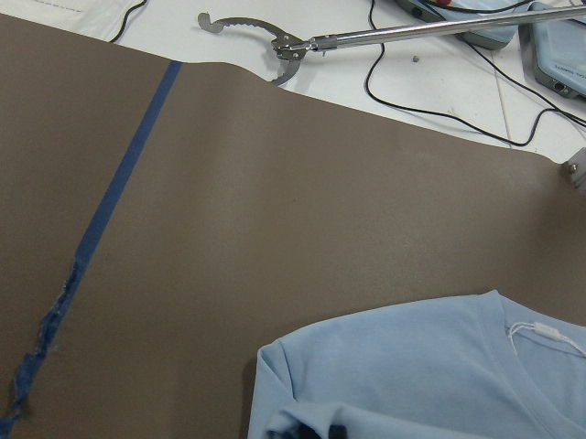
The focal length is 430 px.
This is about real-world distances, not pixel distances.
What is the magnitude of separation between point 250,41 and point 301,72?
83 millimetres

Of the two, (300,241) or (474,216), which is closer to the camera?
(300,241)

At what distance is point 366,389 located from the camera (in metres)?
0.25

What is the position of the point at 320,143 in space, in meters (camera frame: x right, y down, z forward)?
(0.023, -0.065, 0.352)

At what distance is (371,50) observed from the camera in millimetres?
624

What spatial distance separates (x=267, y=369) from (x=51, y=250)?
0.485ft

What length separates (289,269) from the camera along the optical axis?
28.4 centimetres

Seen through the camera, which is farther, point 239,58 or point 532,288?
point 239,58

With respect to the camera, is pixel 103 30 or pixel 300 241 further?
pixel 103 30

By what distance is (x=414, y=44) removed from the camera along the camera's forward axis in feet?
2.16

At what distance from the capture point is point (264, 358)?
0.25 m

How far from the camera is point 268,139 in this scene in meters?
0.34

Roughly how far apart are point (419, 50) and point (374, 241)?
459 millimetres

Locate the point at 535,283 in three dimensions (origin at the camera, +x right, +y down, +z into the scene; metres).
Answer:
(0.183, 0.046, 0.323)

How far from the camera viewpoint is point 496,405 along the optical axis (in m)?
0.26

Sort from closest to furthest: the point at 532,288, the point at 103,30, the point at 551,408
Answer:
the point at 551,408
the point at 532,288
the point at 103,30

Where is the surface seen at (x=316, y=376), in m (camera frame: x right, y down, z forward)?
(0.013, 0.090, 0.249)

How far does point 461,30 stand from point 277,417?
2.039 ft

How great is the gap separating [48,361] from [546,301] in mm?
331

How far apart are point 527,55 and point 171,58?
1.900ft

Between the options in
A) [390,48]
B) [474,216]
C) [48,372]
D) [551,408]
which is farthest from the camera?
[390,48]

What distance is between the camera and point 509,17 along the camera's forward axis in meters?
0.64

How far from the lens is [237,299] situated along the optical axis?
26.5 cm
